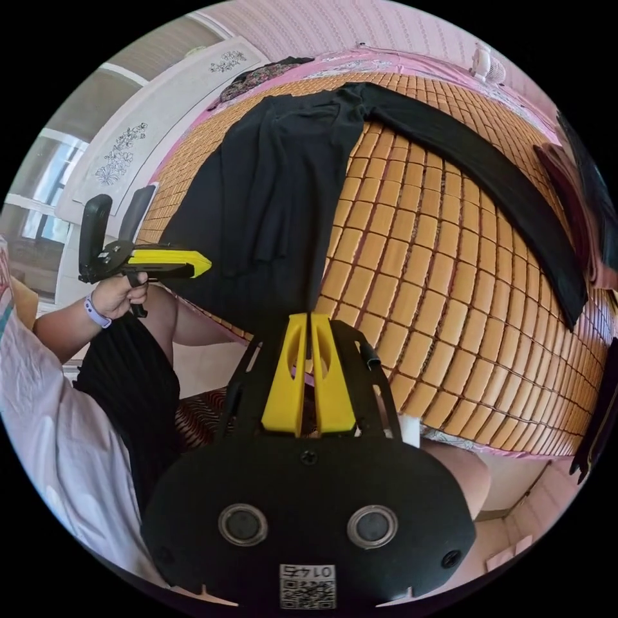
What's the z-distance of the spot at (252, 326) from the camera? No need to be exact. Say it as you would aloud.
nineteen centimetres
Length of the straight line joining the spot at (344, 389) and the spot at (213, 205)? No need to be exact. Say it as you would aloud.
thirty-two centimetres
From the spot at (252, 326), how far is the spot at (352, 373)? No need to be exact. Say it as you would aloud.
fourteen centimetres
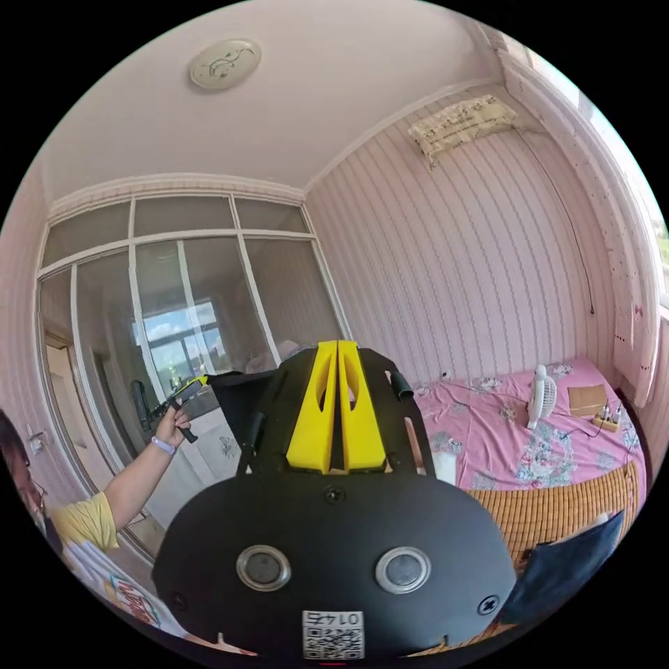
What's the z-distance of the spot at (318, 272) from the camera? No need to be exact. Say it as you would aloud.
one hundred ninety-eight centimetres
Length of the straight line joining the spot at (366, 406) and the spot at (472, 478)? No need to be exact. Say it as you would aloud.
ninety-six centimetres
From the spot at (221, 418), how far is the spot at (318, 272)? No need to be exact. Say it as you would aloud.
one hundred sixty-one centimetres
